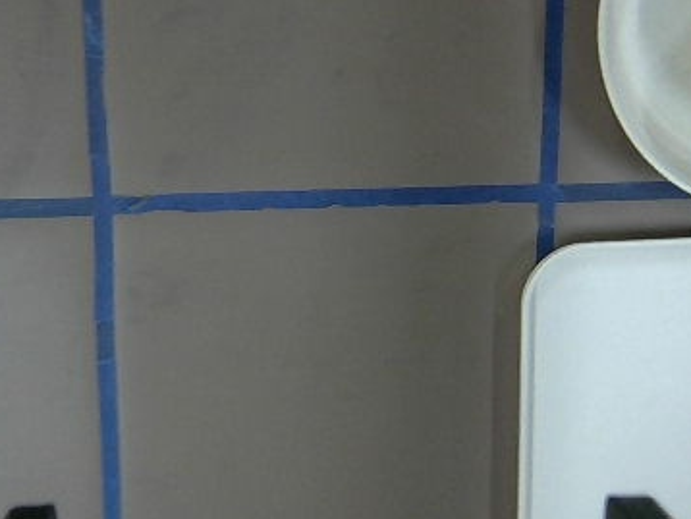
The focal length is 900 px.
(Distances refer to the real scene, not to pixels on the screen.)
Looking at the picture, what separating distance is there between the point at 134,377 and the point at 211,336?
0.155 feet

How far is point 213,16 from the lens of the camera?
44.6 cm

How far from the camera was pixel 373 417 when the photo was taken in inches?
20.11

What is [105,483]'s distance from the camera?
495mm

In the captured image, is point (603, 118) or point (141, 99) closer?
point (141, 99)

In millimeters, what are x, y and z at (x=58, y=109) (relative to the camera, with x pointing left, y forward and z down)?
(146, 444, -77)

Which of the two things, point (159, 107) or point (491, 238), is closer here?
point (159, 107)

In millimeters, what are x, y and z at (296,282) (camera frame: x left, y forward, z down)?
(27, 486, 12)

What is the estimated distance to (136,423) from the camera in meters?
0.489

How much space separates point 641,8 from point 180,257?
0.275 m

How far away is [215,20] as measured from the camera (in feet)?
1.465

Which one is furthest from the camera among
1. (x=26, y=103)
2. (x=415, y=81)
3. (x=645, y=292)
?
(x=645, y=292)

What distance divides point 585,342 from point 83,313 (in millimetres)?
276

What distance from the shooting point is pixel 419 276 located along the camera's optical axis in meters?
0.496

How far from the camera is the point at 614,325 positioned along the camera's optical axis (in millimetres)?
518

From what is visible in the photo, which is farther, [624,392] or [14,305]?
[624,392]

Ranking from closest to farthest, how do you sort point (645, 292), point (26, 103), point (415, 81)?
point (26, 103) → point (415, 81) → point (645, 292)

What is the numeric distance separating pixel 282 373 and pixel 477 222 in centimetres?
13.4

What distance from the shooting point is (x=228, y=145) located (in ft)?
1.517

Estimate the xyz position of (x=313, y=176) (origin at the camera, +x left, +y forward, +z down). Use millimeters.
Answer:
(17, 474, -44)

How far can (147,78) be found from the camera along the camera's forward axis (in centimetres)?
44.8

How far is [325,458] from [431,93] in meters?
0.210

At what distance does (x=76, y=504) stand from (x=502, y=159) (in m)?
0.300
